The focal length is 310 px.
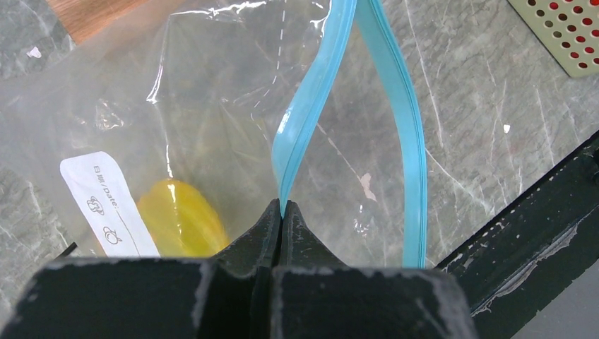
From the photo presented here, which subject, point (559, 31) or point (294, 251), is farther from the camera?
point (559, 31)

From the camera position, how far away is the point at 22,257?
11.77 inches

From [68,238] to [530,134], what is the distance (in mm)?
513

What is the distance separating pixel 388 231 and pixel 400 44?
8.06 inches

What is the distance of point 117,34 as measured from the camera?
291 mm

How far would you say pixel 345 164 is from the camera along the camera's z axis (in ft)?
1.078

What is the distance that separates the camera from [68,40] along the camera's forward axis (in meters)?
0.297

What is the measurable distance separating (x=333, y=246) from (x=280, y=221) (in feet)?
0.753

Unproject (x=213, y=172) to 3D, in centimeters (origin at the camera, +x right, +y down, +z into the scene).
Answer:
(-8.8, 0.1, 31.5)

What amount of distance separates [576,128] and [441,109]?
169 millimetres

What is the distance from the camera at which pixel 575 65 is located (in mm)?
333

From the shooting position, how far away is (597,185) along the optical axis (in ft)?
1.166

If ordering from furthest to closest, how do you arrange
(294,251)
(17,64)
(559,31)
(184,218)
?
(559,31)
(17,64)
(184,218)
(294,251)

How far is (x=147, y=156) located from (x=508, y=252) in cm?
41.4

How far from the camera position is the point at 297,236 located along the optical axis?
0.097m

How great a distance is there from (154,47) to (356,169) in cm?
24.3

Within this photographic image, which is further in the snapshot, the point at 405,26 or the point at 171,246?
the point at 405,26

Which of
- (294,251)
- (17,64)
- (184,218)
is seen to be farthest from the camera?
(17,64)

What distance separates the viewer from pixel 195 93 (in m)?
0.311

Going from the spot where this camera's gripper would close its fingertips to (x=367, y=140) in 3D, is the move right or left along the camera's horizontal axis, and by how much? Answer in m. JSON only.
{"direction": "right", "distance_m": 0.081}

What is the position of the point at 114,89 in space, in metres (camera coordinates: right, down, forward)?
(-0.184, -0.082, 0.303)

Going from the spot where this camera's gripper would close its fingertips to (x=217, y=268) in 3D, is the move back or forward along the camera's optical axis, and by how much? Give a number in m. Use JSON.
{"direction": "back", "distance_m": 0.111}

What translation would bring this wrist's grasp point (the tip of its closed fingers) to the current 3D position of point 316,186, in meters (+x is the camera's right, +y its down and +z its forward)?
(0.025, -0.002, 0.177)

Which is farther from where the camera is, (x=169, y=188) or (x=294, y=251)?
(x=169, y=188)

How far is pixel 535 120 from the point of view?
0.349 metres

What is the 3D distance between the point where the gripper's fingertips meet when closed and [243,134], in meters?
0.184

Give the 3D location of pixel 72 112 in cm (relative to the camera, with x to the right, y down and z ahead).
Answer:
(-22.5, -5.8, 30.0)
